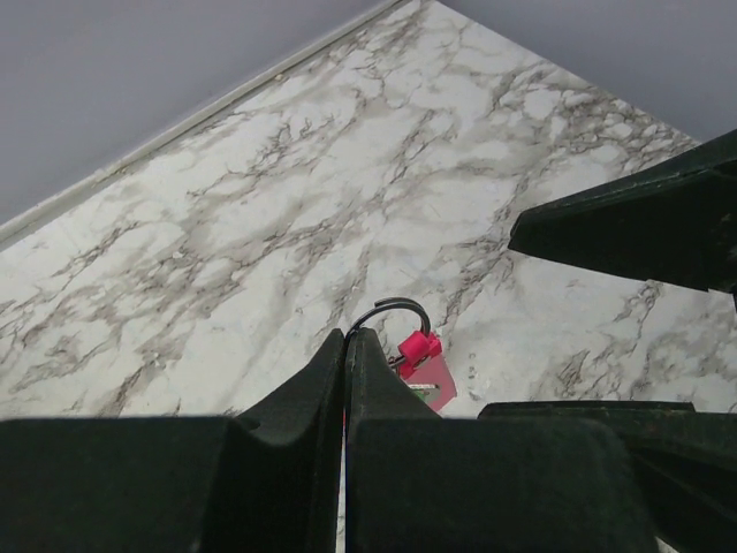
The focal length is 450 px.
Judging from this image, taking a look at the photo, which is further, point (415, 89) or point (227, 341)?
point (415, 89)

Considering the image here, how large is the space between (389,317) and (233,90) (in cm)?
38.9

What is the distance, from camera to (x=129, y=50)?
0.49 m

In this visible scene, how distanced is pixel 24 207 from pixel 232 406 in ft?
1.20

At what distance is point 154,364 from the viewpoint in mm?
414

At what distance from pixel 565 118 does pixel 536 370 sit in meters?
0.32

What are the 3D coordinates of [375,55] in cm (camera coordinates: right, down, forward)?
(0.4, -30.8, 61.0)

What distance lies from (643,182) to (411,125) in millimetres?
445

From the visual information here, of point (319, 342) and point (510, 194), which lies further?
point (510, 194)

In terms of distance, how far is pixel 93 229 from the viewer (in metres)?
0.50

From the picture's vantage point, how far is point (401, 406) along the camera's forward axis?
83 mm

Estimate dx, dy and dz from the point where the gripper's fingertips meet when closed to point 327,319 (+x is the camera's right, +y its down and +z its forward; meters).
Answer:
(-0.035, 0.016, 0.277)

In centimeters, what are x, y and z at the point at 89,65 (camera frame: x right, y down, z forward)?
(-30.0, -23.0, 47.2)

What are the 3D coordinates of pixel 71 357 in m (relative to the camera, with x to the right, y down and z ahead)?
(-0.285, 0.071, 0.423)

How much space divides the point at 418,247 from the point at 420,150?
133 millimetres

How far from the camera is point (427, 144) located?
525 mm

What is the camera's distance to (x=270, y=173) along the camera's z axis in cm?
51.9

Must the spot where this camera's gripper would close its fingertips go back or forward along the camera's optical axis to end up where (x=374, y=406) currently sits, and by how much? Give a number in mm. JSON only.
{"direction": "back", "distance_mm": 66}

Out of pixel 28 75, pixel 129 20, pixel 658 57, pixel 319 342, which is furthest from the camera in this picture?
pixel 658 57

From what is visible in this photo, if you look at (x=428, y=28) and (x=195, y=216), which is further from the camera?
(x=428, y=28)

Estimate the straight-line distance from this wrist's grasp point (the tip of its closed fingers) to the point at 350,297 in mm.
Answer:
287

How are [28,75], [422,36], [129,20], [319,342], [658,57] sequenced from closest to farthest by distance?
1. [319,342]
2. [28,75]
3. [129,20]
4. [658,57]
5. [422,36]

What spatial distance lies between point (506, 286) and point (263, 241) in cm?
25.0

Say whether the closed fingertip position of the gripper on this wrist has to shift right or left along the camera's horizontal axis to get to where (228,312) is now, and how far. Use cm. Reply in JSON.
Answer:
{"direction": "left", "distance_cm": 13.2}

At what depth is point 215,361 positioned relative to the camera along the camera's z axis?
0.41 meters

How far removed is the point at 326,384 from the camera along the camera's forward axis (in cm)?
9.5

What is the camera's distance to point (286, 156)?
0.53 meters
